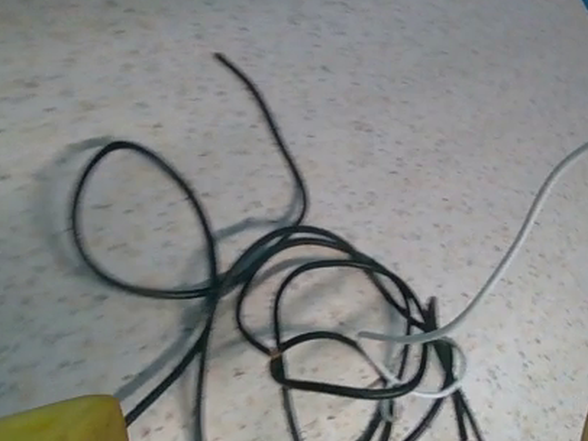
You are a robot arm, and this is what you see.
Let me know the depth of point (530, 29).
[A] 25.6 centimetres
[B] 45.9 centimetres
[B]
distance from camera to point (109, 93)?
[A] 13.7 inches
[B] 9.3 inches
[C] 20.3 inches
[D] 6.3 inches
[B]
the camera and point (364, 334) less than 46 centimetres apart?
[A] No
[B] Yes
[B]
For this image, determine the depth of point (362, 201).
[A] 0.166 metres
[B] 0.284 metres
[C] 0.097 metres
[B]
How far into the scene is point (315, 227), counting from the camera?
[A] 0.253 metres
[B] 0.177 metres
[A]
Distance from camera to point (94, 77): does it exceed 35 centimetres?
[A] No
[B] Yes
[A]
